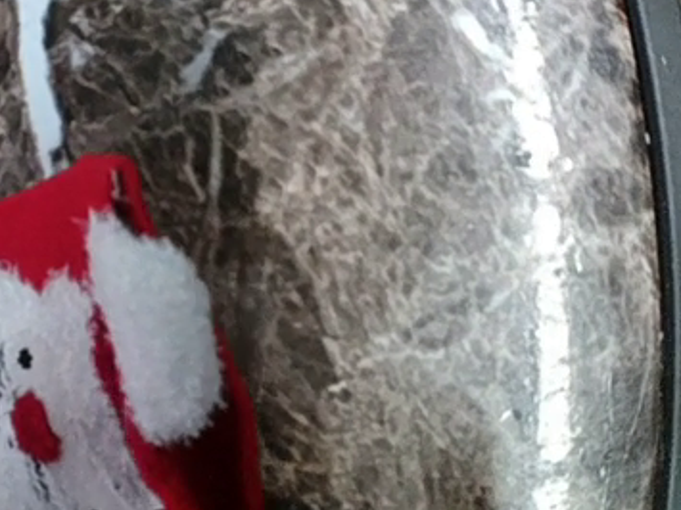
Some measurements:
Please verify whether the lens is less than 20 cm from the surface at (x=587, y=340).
yep
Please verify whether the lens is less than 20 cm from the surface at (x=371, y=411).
yep
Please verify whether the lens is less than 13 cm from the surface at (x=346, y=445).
yep
